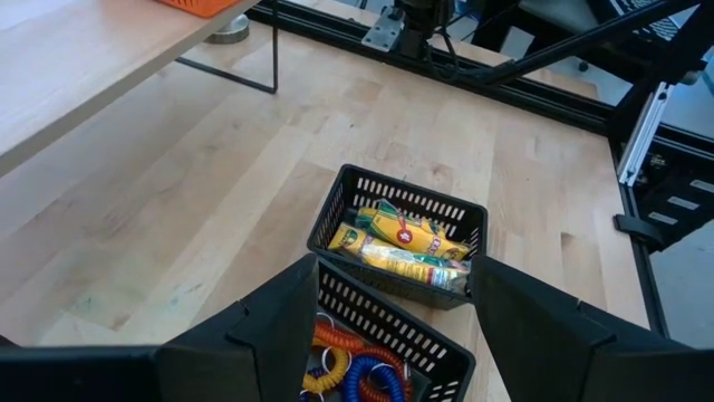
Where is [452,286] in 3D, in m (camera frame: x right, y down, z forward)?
(0.077, 0.068, 0.303)

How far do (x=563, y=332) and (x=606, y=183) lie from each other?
0.553 meters

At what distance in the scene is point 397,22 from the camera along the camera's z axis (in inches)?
25.88

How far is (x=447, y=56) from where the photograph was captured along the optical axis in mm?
640

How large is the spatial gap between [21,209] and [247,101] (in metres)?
0.274

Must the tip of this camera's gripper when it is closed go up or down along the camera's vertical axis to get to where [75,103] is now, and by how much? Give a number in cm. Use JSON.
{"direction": "up", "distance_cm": 8.6}

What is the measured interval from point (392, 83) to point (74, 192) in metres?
0.451

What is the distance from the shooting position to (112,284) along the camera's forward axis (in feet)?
1.016

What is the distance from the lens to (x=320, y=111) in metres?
0.513

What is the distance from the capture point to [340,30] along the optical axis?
0.653 m

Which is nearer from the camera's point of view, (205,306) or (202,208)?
(205,306)

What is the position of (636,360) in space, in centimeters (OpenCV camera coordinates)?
(3.9, 2.2, 5.0)

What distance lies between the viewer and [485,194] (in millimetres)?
458

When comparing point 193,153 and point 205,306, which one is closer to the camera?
point 205,306

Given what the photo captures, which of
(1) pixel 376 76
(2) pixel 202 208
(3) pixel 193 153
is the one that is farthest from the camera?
(1) pixel 376 76

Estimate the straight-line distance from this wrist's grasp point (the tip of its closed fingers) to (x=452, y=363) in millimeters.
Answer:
202

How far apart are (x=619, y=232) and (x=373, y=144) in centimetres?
33.4

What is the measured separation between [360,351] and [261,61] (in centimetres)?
46.9

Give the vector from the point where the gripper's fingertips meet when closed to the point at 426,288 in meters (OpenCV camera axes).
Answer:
(0.046, 0.051, 0.195)

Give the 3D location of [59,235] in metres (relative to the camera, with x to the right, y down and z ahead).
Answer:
(-0.278, 0.028, 0.330)

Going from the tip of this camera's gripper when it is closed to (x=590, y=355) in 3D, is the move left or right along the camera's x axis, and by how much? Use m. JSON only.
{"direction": "right", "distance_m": 0.028}

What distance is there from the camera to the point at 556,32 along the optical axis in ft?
2.507

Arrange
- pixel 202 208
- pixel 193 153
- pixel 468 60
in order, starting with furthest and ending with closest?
pixel 468 60 > pixel 193 153 > pixel 202 208

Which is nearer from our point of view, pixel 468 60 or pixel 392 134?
pixel 392 134

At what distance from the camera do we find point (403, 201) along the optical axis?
0.381 m

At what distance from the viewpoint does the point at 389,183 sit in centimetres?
37.4

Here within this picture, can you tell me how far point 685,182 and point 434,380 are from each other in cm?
59.6
